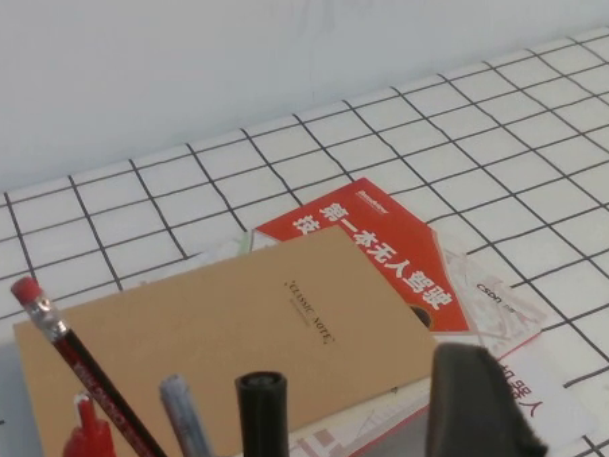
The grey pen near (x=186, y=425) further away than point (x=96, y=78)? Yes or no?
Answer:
No.
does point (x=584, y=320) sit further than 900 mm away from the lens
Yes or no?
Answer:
No.
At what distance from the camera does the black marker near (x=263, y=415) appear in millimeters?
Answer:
Around 241 mm.
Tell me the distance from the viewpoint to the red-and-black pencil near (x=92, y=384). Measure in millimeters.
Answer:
Around 240 mm.
